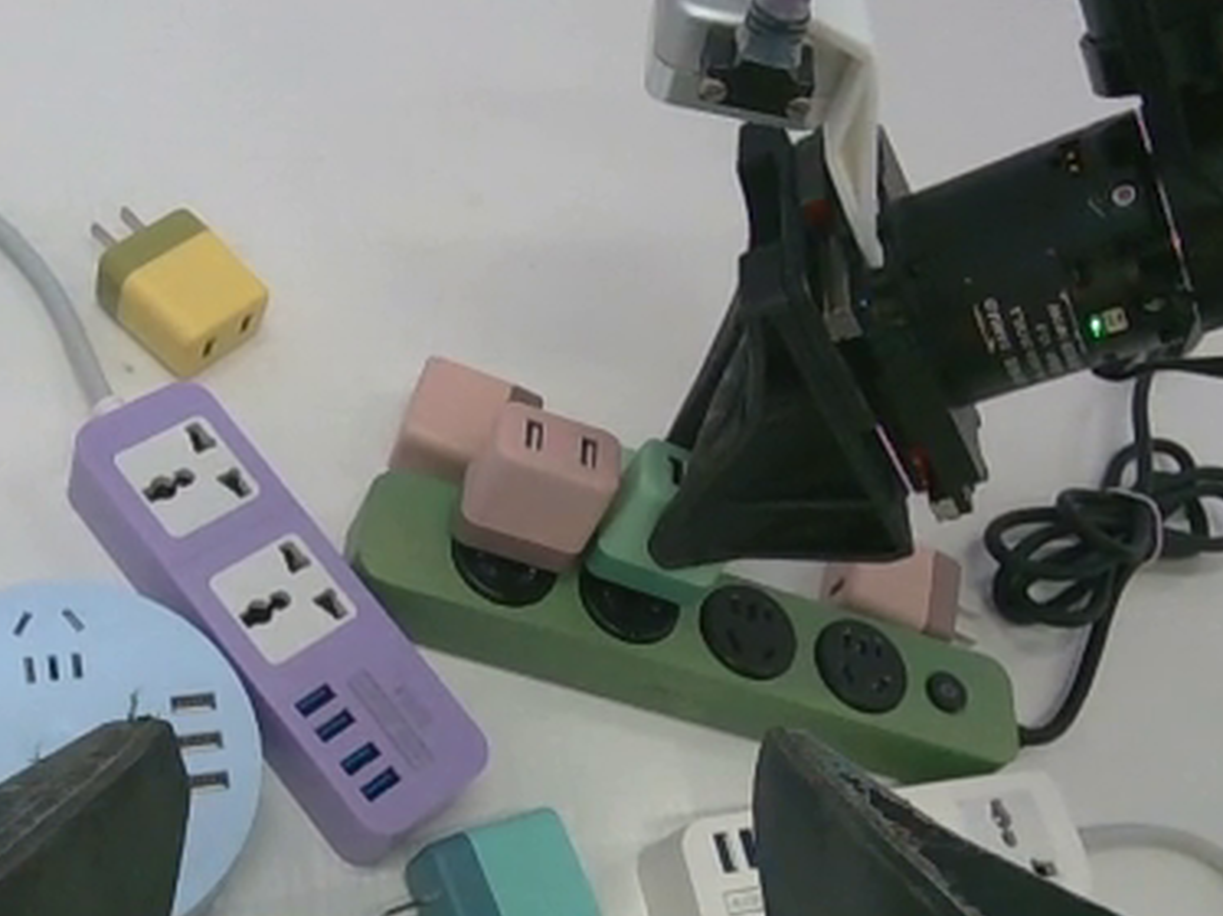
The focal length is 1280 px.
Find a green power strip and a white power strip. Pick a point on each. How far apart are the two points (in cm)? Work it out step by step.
Green power strip: at (757, 659), depth ≈ 43.5 cm
White power strip: at (704, 901), depth ≈ 39.0 cm
Gap across the image ≈ 7.6 cm
Depth gap = 43.5 − 39.0 = 4.5 cm
Straight-line distance = √(gap across the image² + depth gap²) = √(7.6² + 4.5²) = 8.8 cm
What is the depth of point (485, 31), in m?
0.583
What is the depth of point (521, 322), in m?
0.510
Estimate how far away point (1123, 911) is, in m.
0.480
